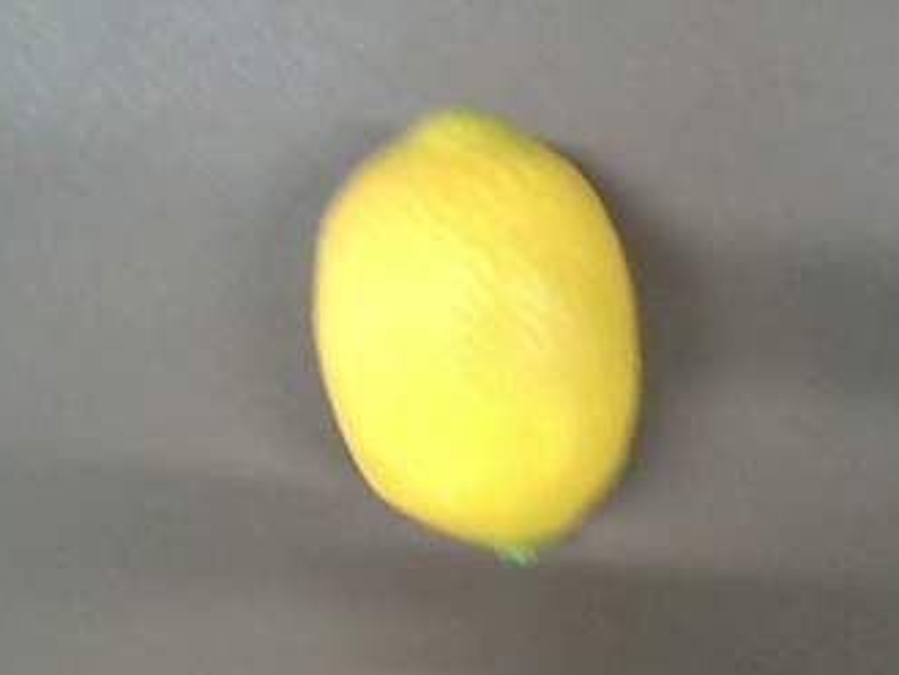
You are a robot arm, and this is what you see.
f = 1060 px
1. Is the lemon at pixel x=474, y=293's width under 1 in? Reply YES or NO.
NO
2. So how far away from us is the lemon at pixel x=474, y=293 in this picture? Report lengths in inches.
Looks like 7.2 in.
